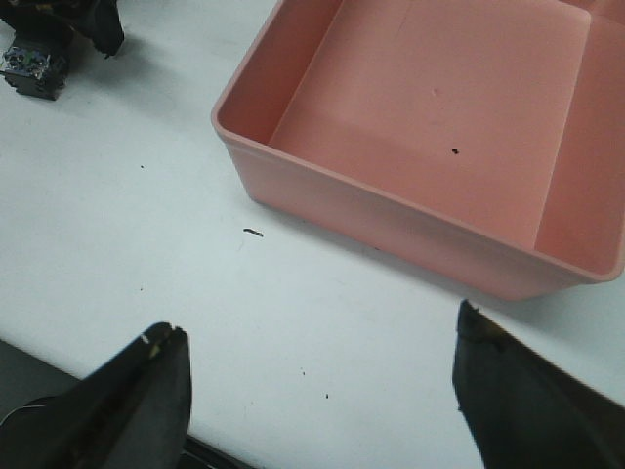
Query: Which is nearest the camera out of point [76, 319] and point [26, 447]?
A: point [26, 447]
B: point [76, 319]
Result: A
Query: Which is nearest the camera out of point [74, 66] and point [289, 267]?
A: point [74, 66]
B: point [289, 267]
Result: B
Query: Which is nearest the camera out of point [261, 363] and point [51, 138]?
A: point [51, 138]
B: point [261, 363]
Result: B
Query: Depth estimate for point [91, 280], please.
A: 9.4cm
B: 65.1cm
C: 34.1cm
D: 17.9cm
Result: C
